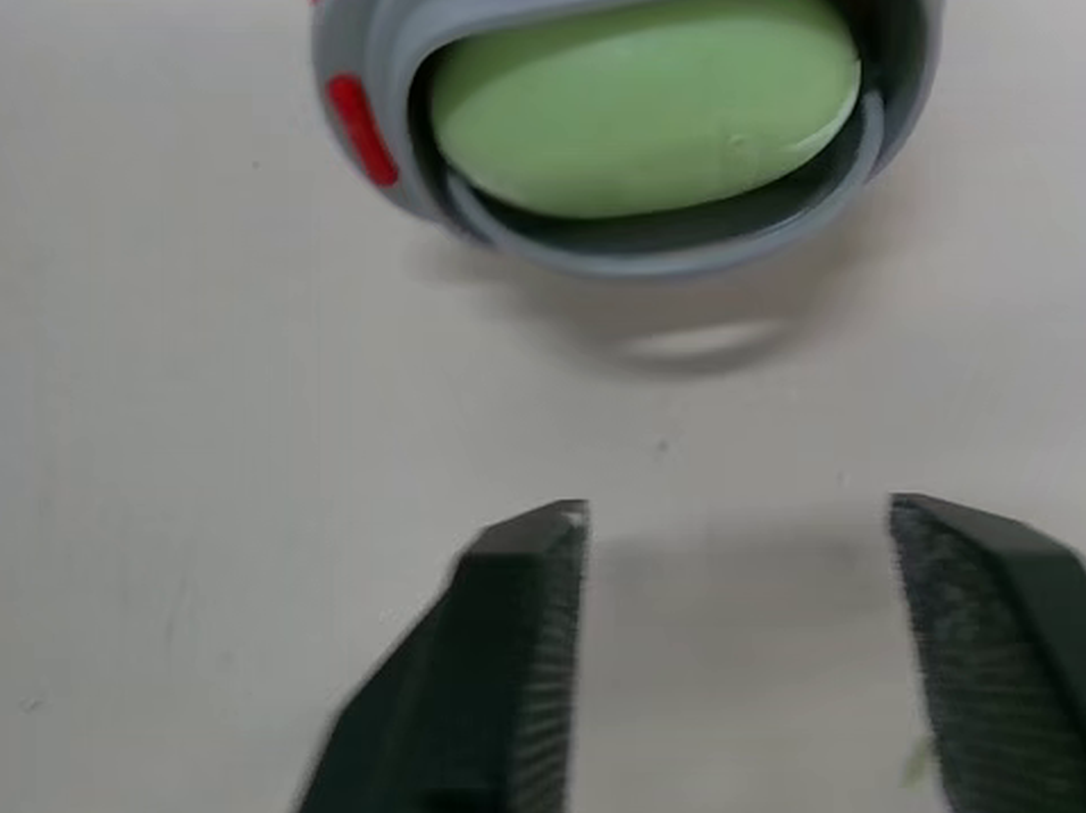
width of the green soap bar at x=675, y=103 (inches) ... 0.8
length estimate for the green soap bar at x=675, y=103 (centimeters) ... 4.6
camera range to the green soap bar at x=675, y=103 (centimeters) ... 9.1
